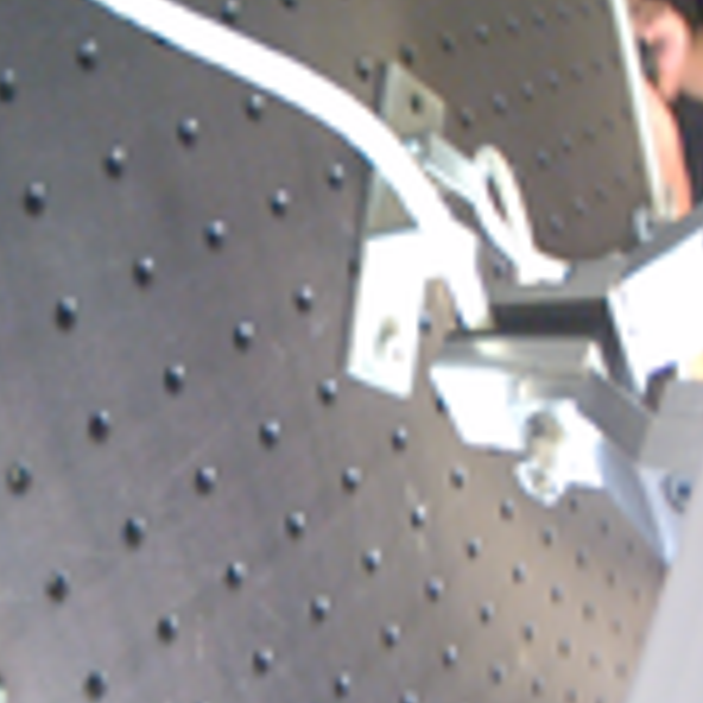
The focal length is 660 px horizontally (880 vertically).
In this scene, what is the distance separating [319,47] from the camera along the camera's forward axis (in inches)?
8.71

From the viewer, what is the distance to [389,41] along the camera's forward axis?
242mm

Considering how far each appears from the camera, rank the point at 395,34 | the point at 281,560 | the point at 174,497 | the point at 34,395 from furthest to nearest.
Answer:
the point at 395,34 → the point at 281,560 → the point at 174,497 → the point at 34,395

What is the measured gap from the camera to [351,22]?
9.07 inches

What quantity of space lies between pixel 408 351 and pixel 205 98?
0.325 ft

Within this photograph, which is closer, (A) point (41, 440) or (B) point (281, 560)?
(A) point (41, 440)

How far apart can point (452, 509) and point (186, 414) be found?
0.117 m

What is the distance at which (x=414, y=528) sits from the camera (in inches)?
9.68

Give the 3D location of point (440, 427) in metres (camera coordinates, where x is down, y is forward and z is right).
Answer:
(0.022, 0.255, 0.034)

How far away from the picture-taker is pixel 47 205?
163 mm

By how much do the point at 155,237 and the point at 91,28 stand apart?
4.9 cm

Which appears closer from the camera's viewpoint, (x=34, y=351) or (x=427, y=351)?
(x=34, y=351)

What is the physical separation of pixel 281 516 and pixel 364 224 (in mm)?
81

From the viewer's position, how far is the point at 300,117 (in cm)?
21.5

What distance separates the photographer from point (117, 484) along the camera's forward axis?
0.175 metres

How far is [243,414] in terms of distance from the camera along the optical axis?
0.201m

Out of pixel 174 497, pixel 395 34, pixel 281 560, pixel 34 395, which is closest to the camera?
pixel 34 395

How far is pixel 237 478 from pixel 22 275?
78mm

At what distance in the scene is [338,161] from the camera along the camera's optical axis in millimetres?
226

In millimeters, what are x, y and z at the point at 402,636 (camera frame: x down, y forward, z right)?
(80, 241, 19)

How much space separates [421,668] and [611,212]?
214mm

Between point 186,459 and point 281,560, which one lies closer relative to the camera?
point 186,459

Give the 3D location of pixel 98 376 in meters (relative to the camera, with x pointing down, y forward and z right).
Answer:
(0.005, 0.172, -0.069)
